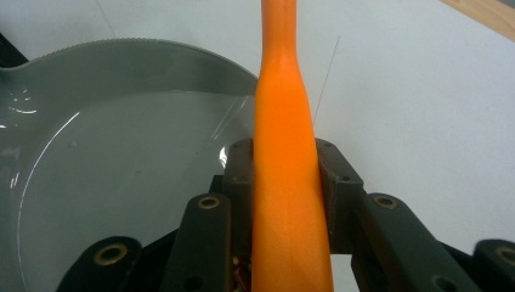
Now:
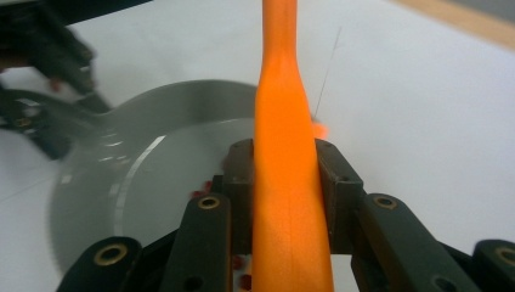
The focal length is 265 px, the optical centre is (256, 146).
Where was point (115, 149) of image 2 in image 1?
[28, 118]
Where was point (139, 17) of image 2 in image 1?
out of view
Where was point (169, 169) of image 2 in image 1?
[90, 148]
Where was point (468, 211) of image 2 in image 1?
[437, 222]
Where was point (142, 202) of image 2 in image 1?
[49, 188]
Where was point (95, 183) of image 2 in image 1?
out of view
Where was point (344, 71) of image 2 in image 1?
[320, 43]
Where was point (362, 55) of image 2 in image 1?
[344, 26]
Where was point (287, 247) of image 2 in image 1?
moved
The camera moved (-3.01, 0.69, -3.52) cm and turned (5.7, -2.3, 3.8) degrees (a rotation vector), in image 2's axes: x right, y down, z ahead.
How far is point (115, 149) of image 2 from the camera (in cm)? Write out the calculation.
In image 1: (28, 118)
Lens distortion: small
Corrected for the turn = (28, 118) rotated by (-5.7, 2.3, -3.8) degrees = (46, 159)
Parallax in x = 46 - 115 = -69 px
Pixels from centre = 46 - 256 = -210 px
Depth = (focal length * move right - pixels from centre * move ahead) / parallax = (265 * (-3.01) - (-210) * (-3.52)) / (-69) = (-797.65 - 739.2) / (-69) = -1536.85 / (-69) = 22.3 cm
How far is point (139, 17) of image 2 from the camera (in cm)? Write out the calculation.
In image 1: out of view, so can't triangulate
Estimated depth ≈ 34.3 cm
